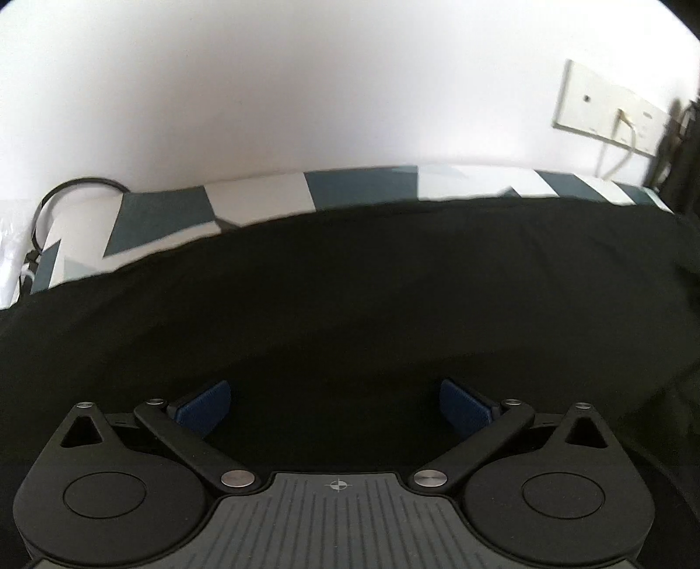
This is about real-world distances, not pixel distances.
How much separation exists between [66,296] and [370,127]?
29.0 centimetres

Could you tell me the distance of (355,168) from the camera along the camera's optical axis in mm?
285

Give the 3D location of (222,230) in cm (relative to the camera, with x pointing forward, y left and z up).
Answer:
(23.0, 8.6, 5.5)

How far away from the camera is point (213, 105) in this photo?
8.89 inches

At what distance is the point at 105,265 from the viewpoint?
0.707 ft

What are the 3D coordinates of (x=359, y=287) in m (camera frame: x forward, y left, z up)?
(0.182, -0.012, 0.009)

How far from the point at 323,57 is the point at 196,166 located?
0.489ft

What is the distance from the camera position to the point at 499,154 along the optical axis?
0.980 ft

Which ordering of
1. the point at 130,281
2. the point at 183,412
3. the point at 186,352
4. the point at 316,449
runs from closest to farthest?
the point at 183,412
the point at 316,449
the point at 186,352
the point at 130,281

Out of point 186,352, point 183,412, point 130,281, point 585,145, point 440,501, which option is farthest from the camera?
point 585,145

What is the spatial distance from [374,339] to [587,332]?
0.453ft

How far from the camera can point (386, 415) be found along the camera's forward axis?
0.140 meters

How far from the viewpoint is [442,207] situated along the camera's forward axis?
0.742 ft

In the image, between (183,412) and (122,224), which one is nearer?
(183,412)

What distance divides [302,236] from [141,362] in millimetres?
125

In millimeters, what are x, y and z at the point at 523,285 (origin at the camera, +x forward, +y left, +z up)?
(184, -118, 11)

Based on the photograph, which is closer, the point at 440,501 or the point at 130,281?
the point at 440,501

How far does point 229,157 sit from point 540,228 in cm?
27.4

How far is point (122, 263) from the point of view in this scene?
8.45 inches

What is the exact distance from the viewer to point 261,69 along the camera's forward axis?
0.692 ft

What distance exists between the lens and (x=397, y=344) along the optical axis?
0.528 feet

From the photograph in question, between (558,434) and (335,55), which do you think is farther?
(335,55)

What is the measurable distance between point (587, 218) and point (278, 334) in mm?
290
